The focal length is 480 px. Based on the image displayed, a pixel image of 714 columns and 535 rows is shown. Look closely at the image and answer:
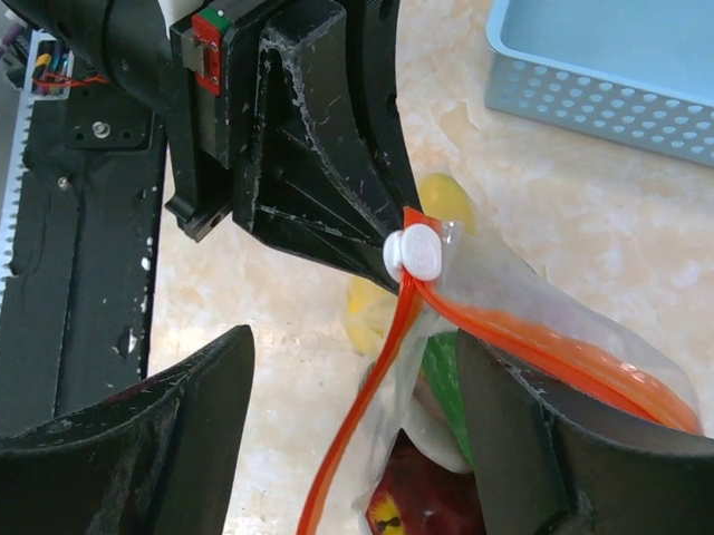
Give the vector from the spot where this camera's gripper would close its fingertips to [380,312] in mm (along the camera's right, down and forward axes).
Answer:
(18, 11, 203)

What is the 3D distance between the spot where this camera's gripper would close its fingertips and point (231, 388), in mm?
42

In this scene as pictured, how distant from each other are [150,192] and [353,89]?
12.12 inches

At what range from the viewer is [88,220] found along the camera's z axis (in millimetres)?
396

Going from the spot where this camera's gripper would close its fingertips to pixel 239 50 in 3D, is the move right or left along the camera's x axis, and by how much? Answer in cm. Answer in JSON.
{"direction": "left", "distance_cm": 2.7}

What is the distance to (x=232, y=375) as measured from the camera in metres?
0.123

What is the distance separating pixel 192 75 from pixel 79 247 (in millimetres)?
326

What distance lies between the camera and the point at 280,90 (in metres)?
0.131

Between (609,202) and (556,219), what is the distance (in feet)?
0.149

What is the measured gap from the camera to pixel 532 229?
0.376 m

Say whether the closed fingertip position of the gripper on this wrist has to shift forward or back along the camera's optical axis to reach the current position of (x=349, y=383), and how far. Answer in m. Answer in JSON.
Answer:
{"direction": "forward", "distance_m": 0.211}

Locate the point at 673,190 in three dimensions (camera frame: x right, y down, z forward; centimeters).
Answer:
(25.2, -6.2, 37.5)

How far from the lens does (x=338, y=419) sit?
355 millimetres

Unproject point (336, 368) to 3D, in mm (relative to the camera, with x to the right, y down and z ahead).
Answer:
(-15, 76, 363)

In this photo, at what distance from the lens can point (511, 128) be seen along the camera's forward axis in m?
0.394

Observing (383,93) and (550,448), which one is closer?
(550,448)

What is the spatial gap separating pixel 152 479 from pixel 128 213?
364mm

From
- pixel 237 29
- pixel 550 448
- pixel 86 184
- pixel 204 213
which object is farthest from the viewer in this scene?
pixel 86 184

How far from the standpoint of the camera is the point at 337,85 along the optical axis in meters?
0.131

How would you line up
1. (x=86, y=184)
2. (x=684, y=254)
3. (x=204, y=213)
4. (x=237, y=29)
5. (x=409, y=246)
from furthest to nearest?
1. (x=86, y=184)
2. (x=684, y=254)
3. (x=204, y=213)
4. (x=409, y=246)
5. (x=237, y=29)

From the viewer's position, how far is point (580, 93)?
1.095 feet

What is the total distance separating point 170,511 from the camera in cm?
8.4

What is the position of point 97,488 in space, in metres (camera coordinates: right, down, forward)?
(-0.033, 0.028, 0.061)

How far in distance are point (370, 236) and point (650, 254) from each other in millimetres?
291

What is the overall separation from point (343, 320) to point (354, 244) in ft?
0.627

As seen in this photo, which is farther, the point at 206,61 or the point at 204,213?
the point at 204,213

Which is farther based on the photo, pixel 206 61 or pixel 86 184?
pixel 86 184
